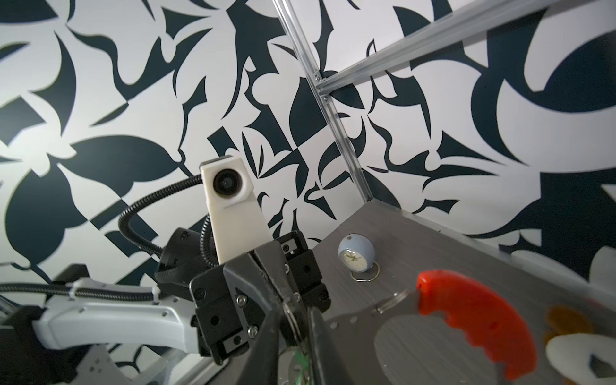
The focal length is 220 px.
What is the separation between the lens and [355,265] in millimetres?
543

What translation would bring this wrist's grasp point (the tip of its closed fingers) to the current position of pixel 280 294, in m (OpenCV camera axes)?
(-0.006, -0.001, 0.020)

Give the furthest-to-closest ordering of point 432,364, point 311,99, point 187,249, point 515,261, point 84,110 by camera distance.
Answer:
point 311,99 > point 84,110 > point 515,261 > point 432,364 > point 187,249

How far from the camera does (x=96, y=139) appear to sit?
540mm

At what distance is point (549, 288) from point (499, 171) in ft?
0.632

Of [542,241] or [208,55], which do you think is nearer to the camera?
[542,241]

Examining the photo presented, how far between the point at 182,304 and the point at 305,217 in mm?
553

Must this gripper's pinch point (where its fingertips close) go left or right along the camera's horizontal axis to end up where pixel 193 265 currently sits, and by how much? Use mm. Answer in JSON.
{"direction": "left", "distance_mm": 105}

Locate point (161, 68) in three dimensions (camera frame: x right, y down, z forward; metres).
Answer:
(-0.340, -0.303, 0.552)

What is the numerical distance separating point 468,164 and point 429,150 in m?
0.080

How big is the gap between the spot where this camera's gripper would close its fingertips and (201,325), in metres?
0.101

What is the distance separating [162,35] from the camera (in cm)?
53.7

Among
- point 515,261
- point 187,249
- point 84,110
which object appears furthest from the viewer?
point 84,110

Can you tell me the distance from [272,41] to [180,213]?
54.3 cm

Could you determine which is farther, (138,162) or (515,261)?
(138,162)

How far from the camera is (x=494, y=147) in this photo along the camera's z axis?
0.358 metres

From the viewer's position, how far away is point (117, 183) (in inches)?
22.67

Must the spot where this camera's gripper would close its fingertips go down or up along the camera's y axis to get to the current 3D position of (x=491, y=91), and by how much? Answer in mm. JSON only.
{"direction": "up", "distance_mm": 193}

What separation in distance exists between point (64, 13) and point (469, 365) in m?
1.002

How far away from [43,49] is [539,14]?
0.863 metres

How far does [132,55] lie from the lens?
52.7 cm

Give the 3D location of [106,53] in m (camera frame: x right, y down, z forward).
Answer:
(-0.445, -0.315, 0.510)

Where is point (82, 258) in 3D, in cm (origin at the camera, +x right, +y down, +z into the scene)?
(-57.9, 16.3, 59.0)

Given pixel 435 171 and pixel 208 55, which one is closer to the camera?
pixel 435 171

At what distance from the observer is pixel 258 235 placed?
0.573 feet

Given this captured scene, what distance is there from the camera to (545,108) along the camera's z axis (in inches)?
11.02

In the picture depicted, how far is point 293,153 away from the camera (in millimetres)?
720
